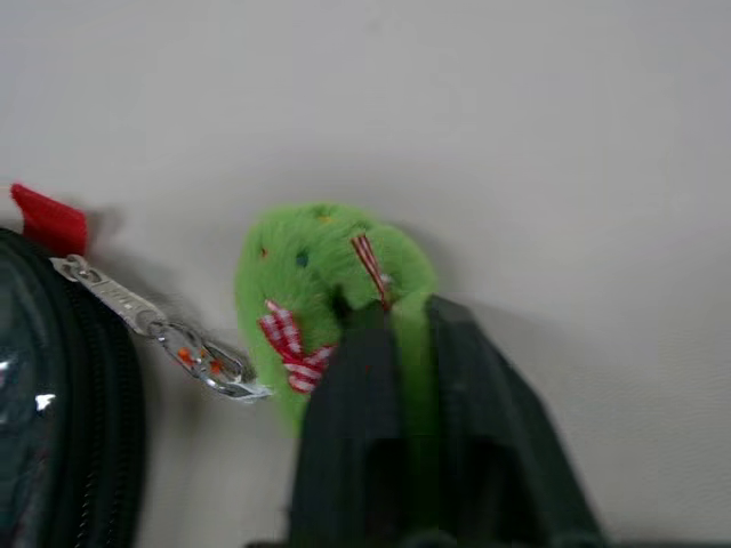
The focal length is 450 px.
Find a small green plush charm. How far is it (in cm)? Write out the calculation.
Pixel: (318, 262)
Endpoints: (249, 348), (386, 225)
Apparent size = sqrt((386 - 249)^2 + (348 - 225)^2) = 184 px
Physical size: about 4.1 cm
Distance = focal length * physical size / apparent size = 450 * 4.1 / 184 = 10.0 cm
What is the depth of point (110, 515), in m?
0.091
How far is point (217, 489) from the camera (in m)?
0.103
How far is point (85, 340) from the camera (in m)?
0.102
